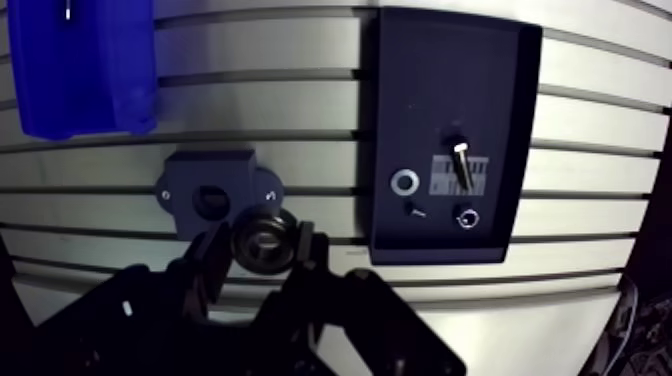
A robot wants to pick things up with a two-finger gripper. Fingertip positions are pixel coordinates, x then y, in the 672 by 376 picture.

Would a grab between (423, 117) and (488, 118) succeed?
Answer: No

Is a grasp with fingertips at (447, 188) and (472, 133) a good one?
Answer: No

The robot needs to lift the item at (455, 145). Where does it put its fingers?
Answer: [[440, 168], [478, 158]]

